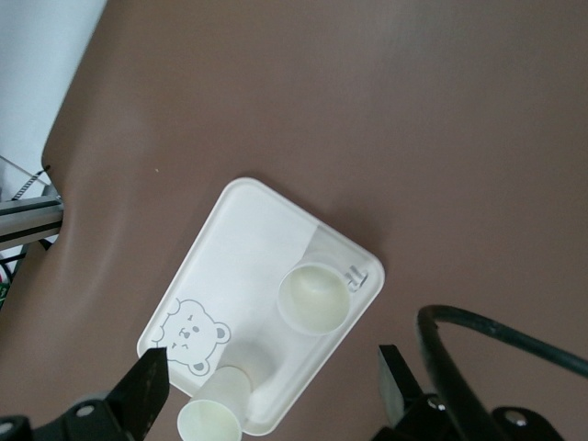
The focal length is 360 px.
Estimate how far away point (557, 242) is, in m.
0.393
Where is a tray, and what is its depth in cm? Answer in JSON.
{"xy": [243, 239], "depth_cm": 44.1}
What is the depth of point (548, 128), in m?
0.371
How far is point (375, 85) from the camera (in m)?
0.387
